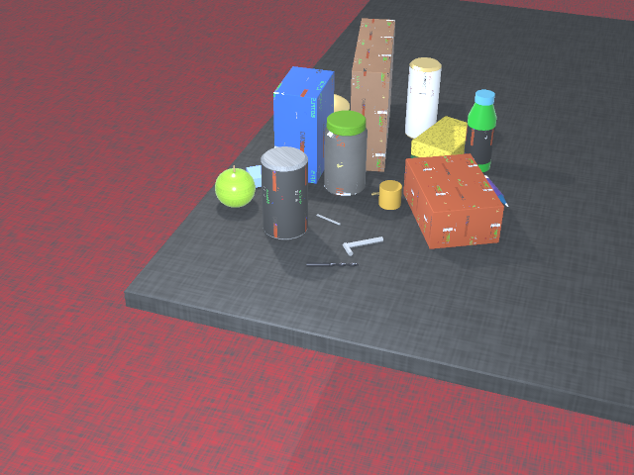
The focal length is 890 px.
Does the gap between the lens and the box at (373, 85) exceed 2 m? (Y/N)
=> N
camera to point (363, 65) distance pls
=> 1.4 m
Estimate depth: point (351, 168).
=> 1.3 m
How far does the hex key at (361, 243) lie from the point of view of this shot?
=> 1.3 m
Which is at less depth: point (260, 321) or point (421, 107)?
=> point (260, 321)
How far is the hex key at (361, 243) away from the bottle at (481, 129)?
=> 0.3 m
the can at (284, 192) further from lens than point (393, 122)
(Y/N)
=> N
